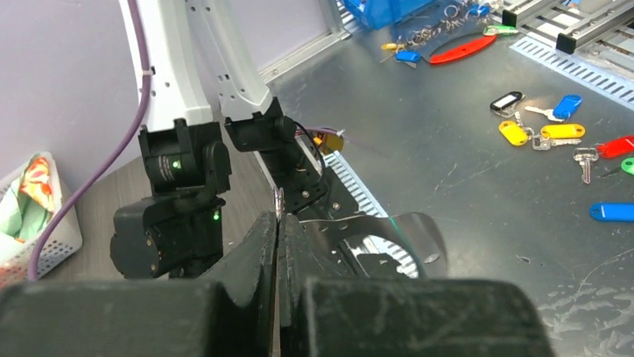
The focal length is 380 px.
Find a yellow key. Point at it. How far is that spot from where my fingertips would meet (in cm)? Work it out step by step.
Where the fingertips would meet: pixel (275, 220), depth ≈ 14.9 cm
Yellow key: pixel (510, 129), depth ≈ 53.1 cm
Ahead = object depth − fingertip depth = 53.1 − 14.9 = 38.2 cm
Right of the fingertips ≈ 32.6 cm
Down from the fingertips ≈ -8.3 cm
Straight-line distance = √(ahead² + right² + down²) = √(38.2² + 32.6² + (-8.3)²) = 50.9 cm
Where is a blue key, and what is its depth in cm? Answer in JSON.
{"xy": [567, 107], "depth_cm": 51.8}
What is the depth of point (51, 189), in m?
0.701
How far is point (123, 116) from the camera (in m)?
0.824
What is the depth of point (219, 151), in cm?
38.3
